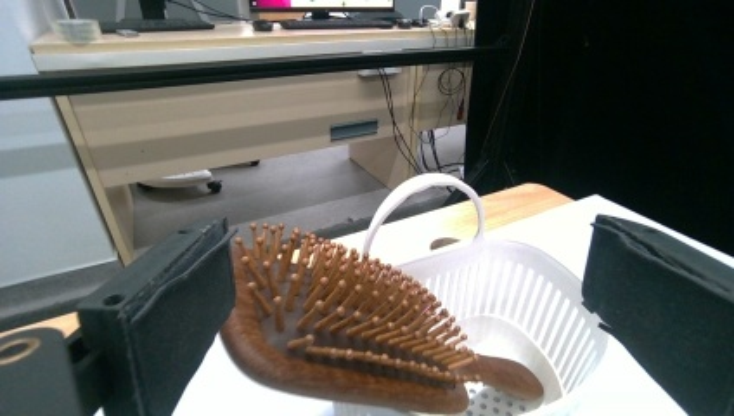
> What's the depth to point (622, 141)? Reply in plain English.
Along the camera's viewing axis, point (622, 141) is 125.0 cm out.
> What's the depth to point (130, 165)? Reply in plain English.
Along the camera's viewing axis, point (130, 165) is 117.8 cm out.
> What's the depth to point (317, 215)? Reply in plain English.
Along the camera's viewing axis, point (317, 215) is 164.1 cm out.
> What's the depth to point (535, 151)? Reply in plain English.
Along the camera's viewing axis, point (535, 151) is 148.1 cm out.
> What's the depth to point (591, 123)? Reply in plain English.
Along the camera's viewing axis, point (591, 123) is 132.1 cm out.
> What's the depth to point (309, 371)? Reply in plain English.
Along the camera's viewing axis, point (309, 371) is 12.0 cm out.
